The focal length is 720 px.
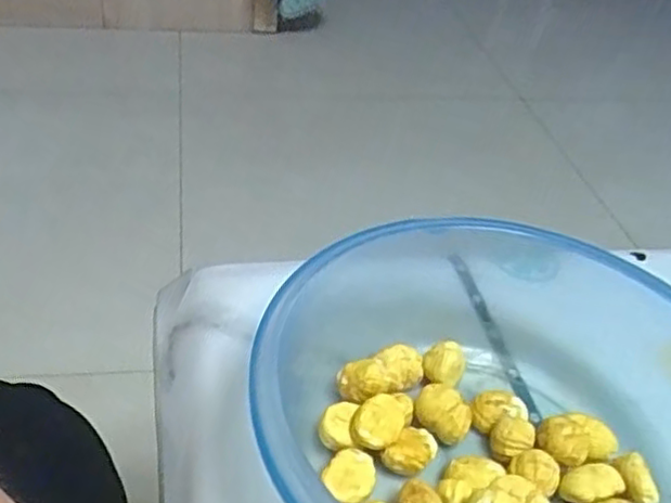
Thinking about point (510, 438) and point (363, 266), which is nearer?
point (510, 438)

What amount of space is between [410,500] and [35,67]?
1663 mm

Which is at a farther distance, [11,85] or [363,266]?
[11,85]

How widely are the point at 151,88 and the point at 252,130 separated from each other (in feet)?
0.883

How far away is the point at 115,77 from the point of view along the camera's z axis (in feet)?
5.653

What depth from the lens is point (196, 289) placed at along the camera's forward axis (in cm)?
44.6

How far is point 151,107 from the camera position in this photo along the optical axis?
5.601ft

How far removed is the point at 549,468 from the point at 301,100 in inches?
60.13

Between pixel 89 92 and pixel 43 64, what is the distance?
0.130 metres

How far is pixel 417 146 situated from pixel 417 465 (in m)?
1.401

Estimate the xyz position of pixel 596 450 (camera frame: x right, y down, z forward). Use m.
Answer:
(0.125, 0.096, 0.350)

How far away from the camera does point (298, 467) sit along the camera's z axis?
25.8 cm

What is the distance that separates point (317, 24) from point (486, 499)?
1788mm

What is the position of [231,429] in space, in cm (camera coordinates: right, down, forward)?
(-5.4, 9.3, 36.8)

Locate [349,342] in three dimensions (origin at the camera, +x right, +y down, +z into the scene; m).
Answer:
(0.008, 0.052, 0.412)

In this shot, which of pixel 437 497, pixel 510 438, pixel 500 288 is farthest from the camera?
pixel 500 288

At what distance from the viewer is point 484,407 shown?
36.8 cm

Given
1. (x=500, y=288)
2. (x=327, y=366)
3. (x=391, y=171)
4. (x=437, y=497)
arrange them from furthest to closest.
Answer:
(x=391, y=171) → (x=500, y=288) → (x=327, y=366) → (x=437, y=497)

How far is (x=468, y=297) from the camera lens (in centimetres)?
45.1

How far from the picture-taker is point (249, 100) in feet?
5.856

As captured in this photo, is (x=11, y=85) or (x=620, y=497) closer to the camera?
(x=620, y=497)

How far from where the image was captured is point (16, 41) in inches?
66.76

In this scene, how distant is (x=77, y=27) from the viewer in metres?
1.767
